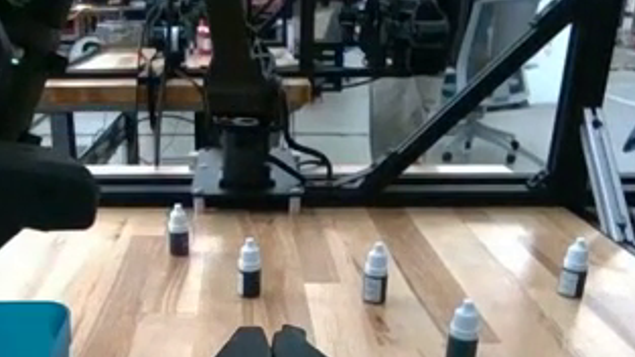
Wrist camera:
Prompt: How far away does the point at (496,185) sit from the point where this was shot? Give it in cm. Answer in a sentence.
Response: The depth is 89.8 centimeters.

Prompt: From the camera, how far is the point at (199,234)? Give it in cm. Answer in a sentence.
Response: The point at (199,234) sits about 71.7 centimeters away.

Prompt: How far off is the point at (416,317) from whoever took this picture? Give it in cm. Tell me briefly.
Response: Roughly 53.3 centimeters from the viewpoint.

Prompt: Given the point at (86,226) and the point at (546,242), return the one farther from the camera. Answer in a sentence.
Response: I'd go with the point at (546,242).

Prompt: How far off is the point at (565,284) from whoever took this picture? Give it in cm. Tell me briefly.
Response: Somewhere near 59.8 centimeters.

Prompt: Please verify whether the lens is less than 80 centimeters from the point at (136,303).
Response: yes

